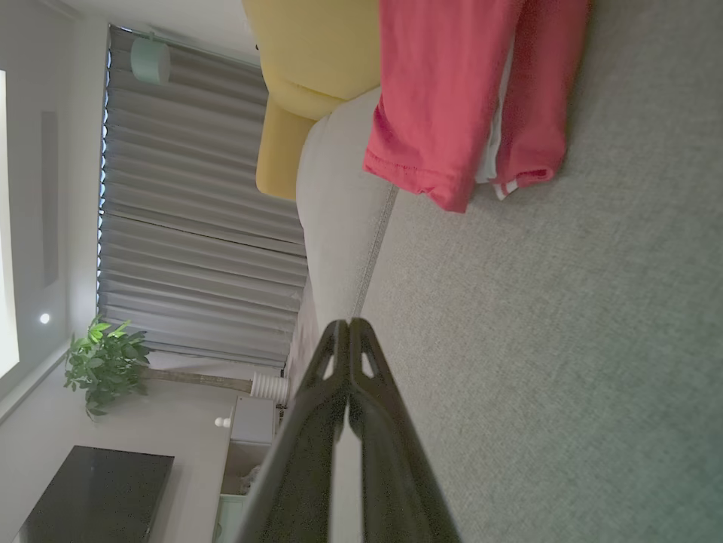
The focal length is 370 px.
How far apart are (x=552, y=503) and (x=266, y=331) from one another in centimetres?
398.5

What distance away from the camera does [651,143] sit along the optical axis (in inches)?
5.37

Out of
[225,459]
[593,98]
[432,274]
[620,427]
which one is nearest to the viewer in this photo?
[620,427]

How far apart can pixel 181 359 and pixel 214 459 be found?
4.686ft

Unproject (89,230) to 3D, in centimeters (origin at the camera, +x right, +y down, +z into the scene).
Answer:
(-245.5, -37.4, 325.3)

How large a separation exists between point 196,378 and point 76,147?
2.209 meters

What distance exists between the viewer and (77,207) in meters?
3.175

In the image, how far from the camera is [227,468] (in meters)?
2.653

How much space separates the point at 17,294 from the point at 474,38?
12.352 ft

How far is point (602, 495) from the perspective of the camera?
12.0cm

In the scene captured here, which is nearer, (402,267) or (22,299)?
(402,267)

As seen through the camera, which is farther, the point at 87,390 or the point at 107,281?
the point at 107,281

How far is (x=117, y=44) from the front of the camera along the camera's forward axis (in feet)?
9.668

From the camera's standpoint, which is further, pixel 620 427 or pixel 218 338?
pixel 218 338

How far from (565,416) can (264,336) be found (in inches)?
158.34

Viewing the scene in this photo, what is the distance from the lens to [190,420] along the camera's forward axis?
3041 mm

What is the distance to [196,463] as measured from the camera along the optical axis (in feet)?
8.700

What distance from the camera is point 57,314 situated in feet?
10.807

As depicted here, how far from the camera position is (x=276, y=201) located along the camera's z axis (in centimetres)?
352.6

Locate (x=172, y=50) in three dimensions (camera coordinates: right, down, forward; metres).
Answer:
(-1.525, -1.774, 3.027)

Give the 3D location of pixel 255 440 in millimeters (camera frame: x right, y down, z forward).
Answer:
(-784, 1249, 2635)

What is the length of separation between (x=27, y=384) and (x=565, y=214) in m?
4.029

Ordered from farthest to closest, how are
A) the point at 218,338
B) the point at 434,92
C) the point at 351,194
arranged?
the point at 218,338, the point at 351,194, the point at 434,92
